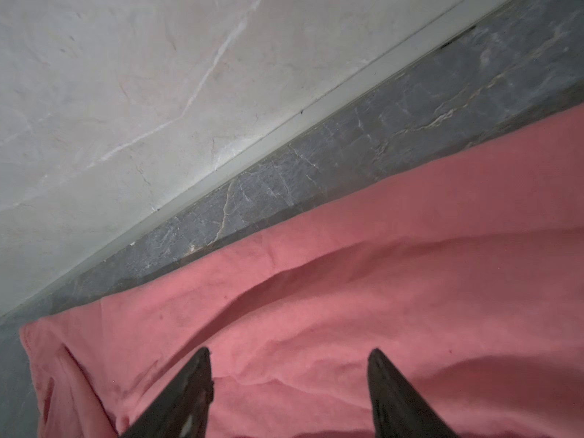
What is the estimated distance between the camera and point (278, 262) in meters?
0.188

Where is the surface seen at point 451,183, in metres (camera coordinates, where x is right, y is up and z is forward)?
(0.093, 0.019, 0.144)

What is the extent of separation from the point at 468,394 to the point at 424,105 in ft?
0.523

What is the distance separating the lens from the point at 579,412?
111mm

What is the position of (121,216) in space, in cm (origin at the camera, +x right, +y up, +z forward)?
(-21.2, 0.3, 30.3)

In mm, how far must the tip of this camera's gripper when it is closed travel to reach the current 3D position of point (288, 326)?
75

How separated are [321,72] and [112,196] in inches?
9.63

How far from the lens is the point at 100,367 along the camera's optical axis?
29.2cm

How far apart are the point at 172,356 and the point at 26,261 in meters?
0.291

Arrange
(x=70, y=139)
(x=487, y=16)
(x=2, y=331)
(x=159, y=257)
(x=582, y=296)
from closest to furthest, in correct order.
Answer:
(x=582, y=296) → (x=487, y=16) → (x=70, y=139) → (x=159, y=257) → (x=2, y=331)

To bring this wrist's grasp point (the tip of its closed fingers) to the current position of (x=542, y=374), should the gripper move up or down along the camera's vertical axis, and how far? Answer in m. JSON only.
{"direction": "down", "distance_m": 0.018}

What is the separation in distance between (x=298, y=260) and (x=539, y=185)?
14.1cm

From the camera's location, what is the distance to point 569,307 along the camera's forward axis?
11.7 centimetres

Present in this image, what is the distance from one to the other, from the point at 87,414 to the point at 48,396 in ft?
0.347

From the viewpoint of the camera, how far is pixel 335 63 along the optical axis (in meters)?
0.194

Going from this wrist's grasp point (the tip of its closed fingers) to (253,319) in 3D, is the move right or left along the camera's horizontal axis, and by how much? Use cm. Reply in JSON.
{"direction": "left", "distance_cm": 2.5}

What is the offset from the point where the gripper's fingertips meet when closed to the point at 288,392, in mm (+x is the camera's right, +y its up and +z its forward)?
(0, -67, 84)

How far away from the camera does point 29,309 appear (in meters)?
0.427

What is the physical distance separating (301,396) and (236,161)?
0.654 feet

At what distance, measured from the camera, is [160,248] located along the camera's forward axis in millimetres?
274

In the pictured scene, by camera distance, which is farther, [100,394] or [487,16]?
[100,394]

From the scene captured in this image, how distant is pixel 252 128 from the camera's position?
232mm

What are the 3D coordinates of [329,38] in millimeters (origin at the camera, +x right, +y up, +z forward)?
(27, 121, 176)

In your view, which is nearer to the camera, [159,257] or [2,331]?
[159,257]

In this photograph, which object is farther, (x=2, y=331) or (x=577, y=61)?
(x=2, y=331)

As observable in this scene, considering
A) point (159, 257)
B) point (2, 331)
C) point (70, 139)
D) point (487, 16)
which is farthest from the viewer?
point (2, 331)

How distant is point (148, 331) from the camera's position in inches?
9.86
